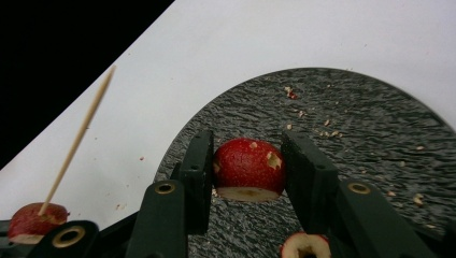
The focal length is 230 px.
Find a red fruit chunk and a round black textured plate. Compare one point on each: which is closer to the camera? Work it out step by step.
Red fruit chunk: at (248, 165), depth ≈ 8.5 cm
Round black textured plate: at (385, 140), depth ≈ 14.6 cm
Depths: 8.5 < 14.6
Closer: red fruit chunk
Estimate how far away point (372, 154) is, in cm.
14.7
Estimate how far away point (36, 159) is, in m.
0.363
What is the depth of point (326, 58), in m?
0.223
